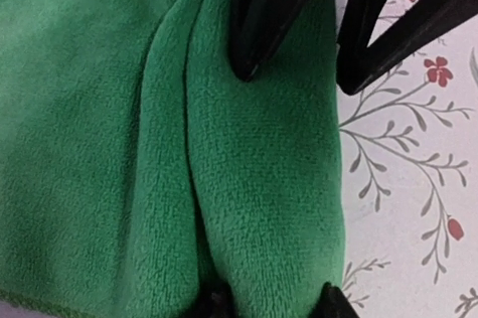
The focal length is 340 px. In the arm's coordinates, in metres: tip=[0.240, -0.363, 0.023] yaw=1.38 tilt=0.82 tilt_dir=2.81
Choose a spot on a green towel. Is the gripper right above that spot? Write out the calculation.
Green towel: at (88, 152)
Going straight down, the gripper lands at: (276, 300)
Gap right in the picture ≈ -0.064 m
Gap up in the picture ≈ 0.046 m
Picture right, in the arm's axes = (cos(yaw), sin(yaw)) = (cos(1.38), sin(1.38)) = (0.190, 0.982)
Picture up, in the arm's axes = (-sin(yaw), cos(yaw)) = (-0.982, 0.190)
Move = gap right · picture right + gap up · picture up = -0.064 · (0.190, 0.982) + 0.046 · (-0.982, 0.190) = (-0.057, -0.054) m
Target = tip + move = (0.240, -0.363) + (-0.057, -0.054) = (0.183, -0.417) m
Distance to move = √((-0.057)² + (-0.054)²) = 0.079 m
Lined up (within 0.02 m)? 0.079 ≥ 0.02, so no
